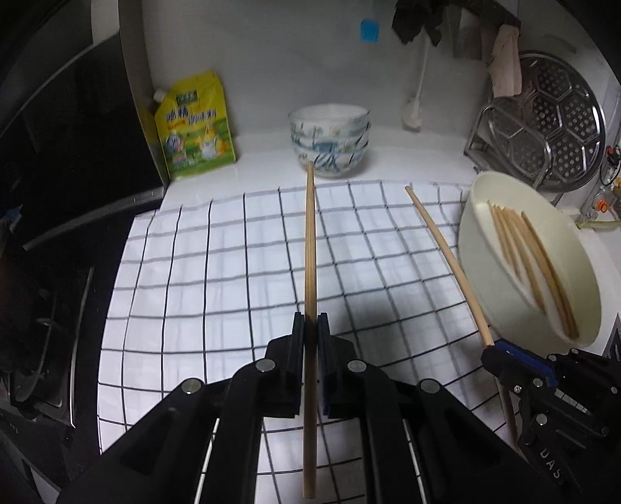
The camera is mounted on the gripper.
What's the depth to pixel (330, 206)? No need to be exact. Approximately 12 inches.
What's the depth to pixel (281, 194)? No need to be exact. Approximately 12 inches.
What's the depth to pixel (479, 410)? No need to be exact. Approximately 6 inches.
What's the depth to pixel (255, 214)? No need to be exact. Approximately 11 inches.
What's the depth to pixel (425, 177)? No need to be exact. Approximately 15 inches.
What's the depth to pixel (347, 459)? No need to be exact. Approximately 6 inches.
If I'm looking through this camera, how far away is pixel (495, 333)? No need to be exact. About 8 inches from the camera.
